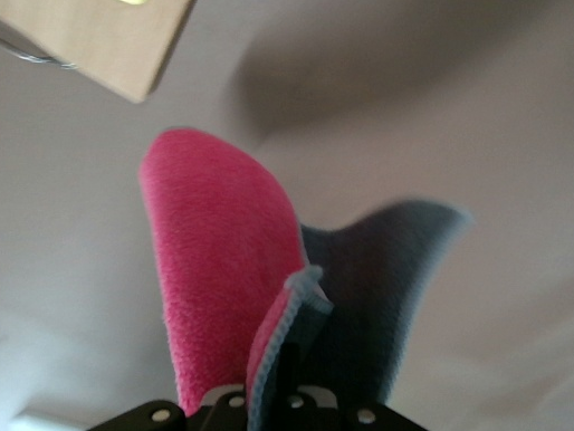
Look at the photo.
Along the viewing direction, how far away is pixel [385, 216]?
Answer: 7.6 inches
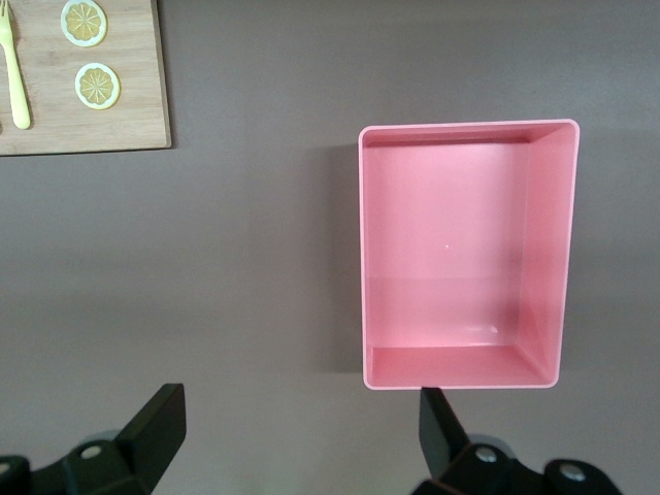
Along the viewing direction, how far away is pixel [417, 133]?
Answer: 18.9 inches
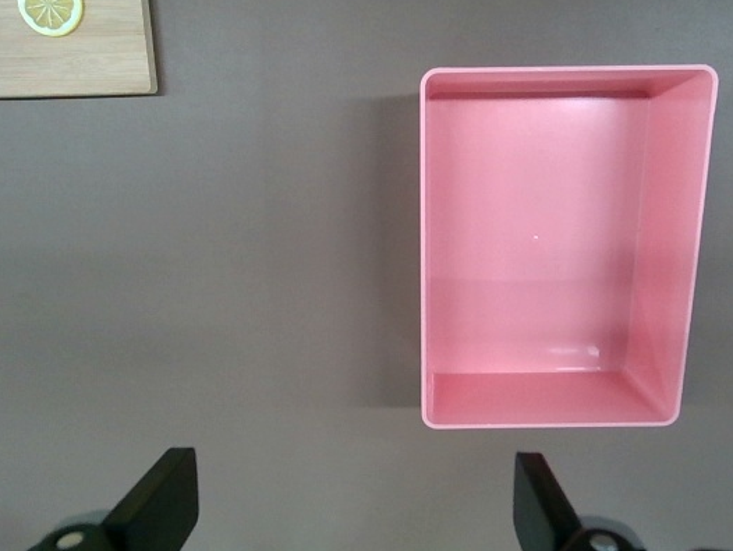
Along the viewing direction, how far away is pixel [461, 296]?
Answer: 22.6 inches
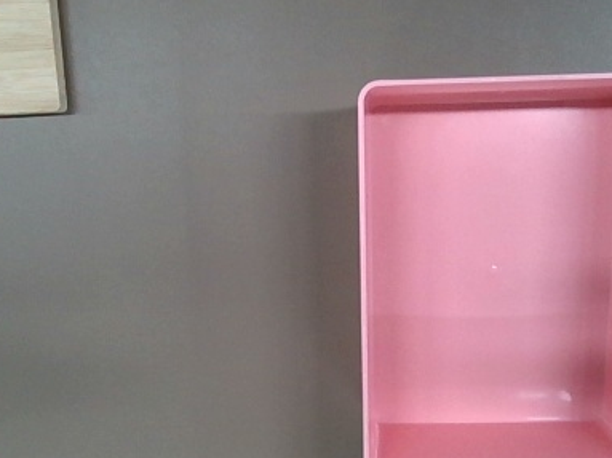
Along the viewing direction, how far away is pixel [238, 96]?
Answer: 21.8 inches
